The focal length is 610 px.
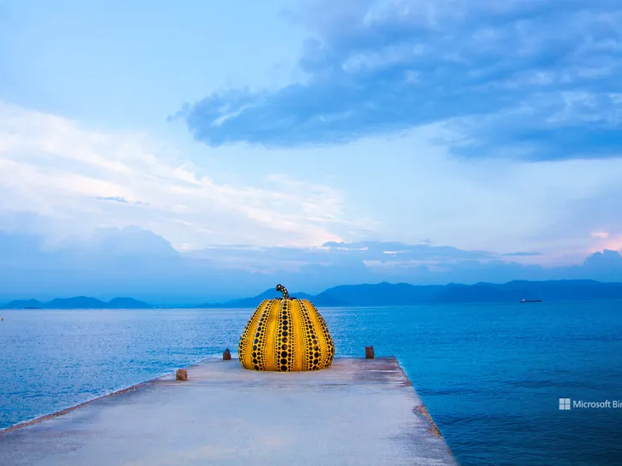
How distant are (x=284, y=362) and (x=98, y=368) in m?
21.2

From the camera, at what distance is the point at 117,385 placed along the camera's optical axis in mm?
28644

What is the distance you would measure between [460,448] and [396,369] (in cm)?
594

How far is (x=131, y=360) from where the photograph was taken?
4229 cm

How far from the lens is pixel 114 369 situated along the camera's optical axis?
36.0m

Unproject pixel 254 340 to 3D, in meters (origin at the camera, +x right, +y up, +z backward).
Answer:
(-1.90, -3.65, -20.59)

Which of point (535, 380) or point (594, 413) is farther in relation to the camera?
point (535, 380)

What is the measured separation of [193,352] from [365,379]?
105ft

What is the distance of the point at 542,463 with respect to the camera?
47.2 ft

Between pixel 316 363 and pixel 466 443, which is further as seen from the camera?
pixel 316 363

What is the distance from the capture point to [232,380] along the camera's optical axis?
730 inches

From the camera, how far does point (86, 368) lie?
119 feet

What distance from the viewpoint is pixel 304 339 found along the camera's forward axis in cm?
2020

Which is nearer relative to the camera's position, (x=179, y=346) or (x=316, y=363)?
(x=316, y=363)

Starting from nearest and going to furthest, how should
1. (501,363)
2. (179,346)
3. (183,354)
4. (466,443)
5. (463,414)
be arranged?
(466,443) < (463,414) < (501,363) < (183,354) < (179,346)

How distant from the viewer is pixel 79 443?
33.8ft

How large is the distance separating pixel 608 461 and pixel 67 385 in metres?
23.3

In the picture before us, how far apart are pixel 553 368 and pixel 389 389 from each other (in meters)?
20.3

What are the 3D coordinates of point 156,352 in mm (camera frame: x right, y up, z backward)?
(-12478, -9738, -48918)

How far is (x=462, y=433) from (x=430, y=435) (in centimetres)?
735

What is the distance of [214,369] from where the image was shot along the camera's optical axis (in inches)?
855

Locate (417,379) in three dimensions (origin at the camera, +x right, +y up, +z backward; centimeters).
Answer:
(523, -726, -3027)

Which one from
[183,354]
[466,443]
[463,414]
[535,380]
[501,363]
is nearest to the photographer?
[466,443]
